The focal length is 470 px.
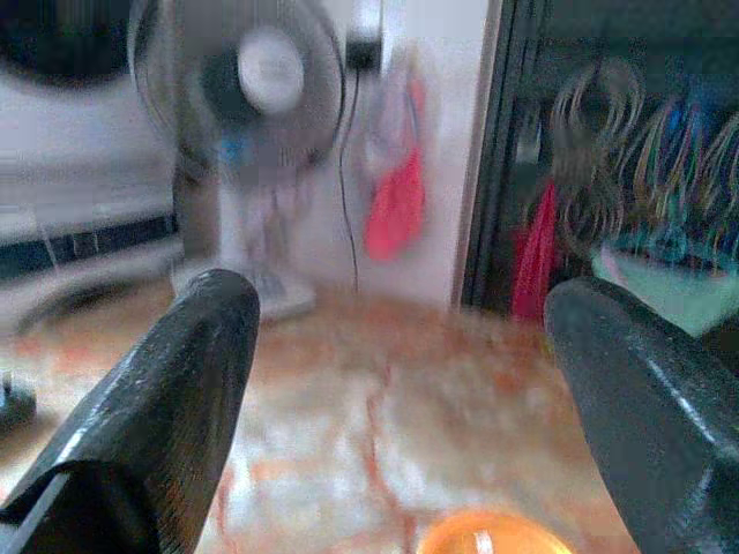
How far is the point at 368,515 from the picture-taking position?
1.447ft

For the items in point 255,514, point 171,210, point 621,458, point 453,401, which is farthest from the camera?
point 171,210

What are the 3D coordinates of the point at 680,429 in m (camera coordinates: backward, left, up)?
(-0.062, -0.041, -0.021)

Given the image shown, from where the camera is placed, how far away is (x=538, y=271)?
926 mm

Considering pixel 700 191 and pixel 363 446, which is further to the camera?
pixel 700 191

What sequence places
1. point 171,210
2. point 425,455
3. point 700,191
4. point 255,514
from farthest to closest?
point 171,210, point 700,191, point 425,455, point 255,514

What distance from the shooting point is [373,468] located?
0.505 m

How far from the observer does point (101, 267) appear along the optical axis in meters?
0.901

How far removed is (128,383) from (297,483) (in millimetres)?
464

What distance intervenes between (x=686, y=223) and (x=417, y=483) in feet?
2.323

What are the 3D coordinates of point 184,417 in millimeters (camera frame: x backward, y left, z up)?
(-63, 26, -19)

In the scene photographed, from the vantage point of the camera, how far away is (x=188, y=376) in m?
0.066

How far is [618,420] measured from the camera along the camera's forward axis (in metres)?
0.075

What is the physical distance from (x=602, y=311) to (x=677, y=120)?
2.991 feet

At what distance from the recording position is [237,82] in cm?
78.7

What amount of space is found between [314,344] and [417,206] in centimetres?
36.3

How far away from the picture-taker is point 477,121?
0.889 meters

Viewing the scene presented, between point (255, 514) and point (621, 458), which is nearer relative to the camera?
point (621, 458)

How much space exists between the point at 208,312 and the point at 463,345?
783 mm

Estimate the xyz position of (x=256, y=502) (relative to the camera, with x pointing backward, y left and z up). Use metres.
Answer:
(-0.450, 0.112, -0.221)

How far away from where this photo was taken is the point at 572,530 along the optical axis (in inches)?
17.17

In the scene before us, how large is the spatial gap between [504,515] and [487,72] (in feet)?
2.472

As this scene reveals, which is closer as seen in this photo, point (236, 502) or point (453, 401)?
point (236, 502)
